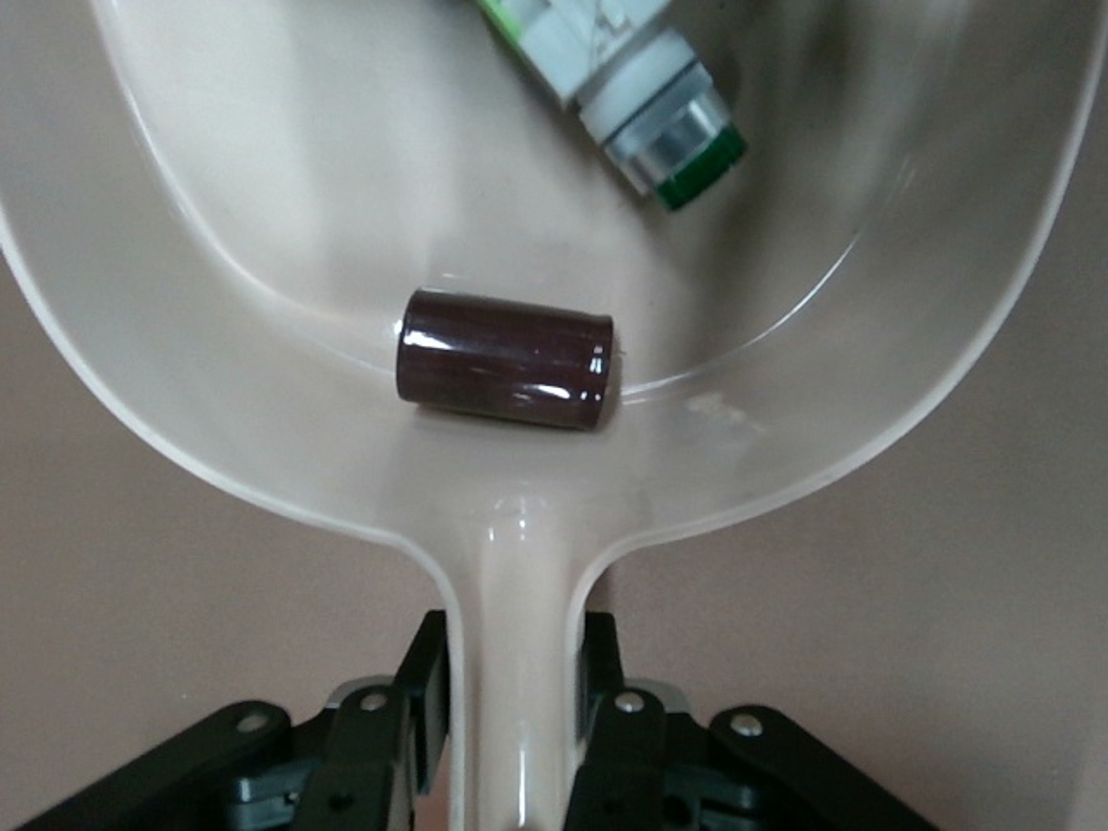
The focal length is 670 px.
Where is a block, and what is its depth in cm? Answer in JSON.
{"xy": [504, 357], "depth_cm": 16.2}
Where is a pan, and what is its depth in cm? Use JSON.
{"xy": [260, 206], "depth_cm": 17.1}
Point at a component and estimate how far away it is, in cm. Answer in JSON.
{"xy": [631, 87], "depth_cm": 15.5}
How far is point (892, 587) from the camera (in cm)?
21.1
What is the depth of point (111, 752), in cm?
23.8
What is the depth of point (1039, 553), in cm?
20.6
